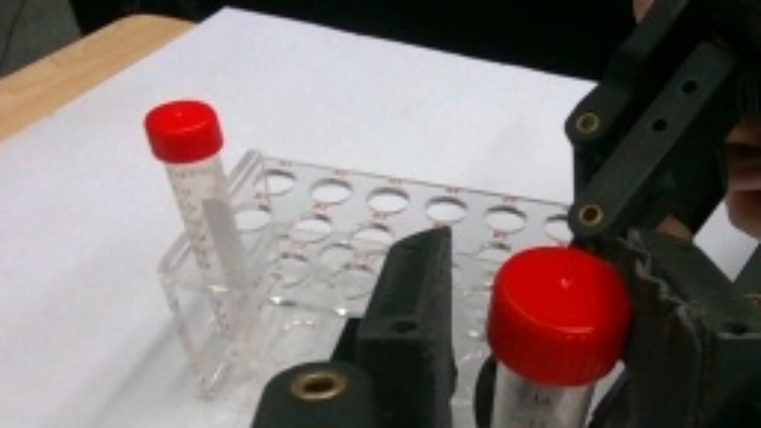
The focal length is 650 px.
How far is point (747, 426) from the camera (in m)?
0.073
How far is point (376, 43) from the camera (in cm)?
52.6
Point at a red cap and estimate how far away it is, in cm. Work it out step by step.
Position in the image: (560, 316)
Edges: (489, 316), (628, 316)
Apparent span = 628 − 489 = 139 px
Physical span ≈ 2.1 cm
Distance from the camera = focal length × physical span ÷ apparent span = 650 × 2.1 ÷ 139 = 9.8 cm
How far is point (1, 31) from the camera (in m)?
1.831
